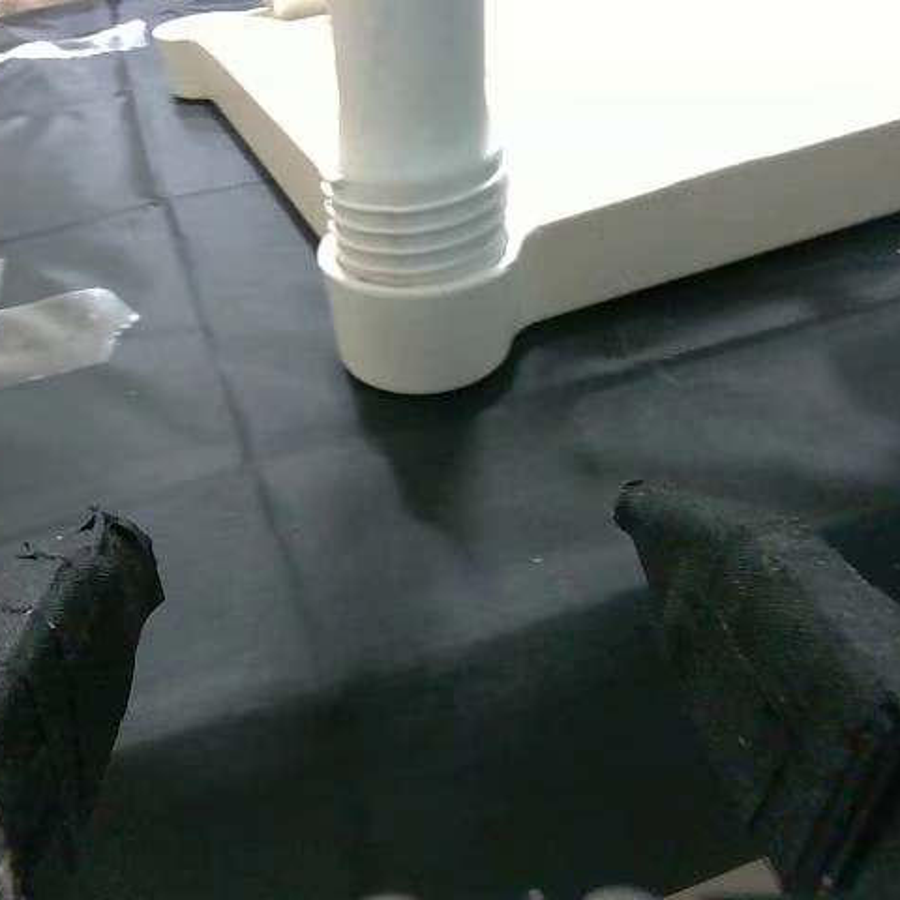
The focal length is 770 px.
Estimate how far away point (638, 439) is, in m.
0.188
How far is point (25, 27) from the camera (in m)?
0.697
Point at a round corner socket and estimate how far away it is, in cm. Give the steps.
Position in the image: (432, 338)
Edge pixels: (332, 313), (517, 320)
Apparent size = √((517 - 332)² + (320 - 313)²) = 185 px
Physical size ≈ 5.1 cm
Depth = focal length · physical size / apparent size = 770 · 5.1 / 185 = 21.2 cm
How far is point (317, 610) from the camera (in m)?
0.163
